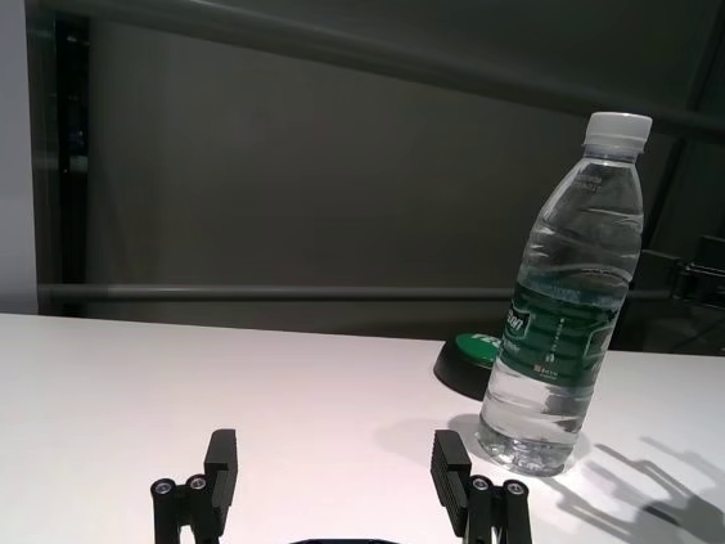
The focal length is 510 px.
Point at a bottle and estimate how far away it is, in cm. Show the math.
Position in the image: (584, 244)
Opposite edges: (510, 467), (627, 115)
Span in the image = sqrt((627 - 510)**2 + (467 - 115)**2) = 371 px
Physical span ~ 21.5 cm
Distance from the camera = focal length * physical span / span in the image = 510 * 21.5 / 371 = 29.6 cm
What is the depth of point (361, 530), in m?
0.251
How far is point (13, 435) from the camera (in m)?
0.283
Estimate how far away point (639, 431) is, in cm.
39.6
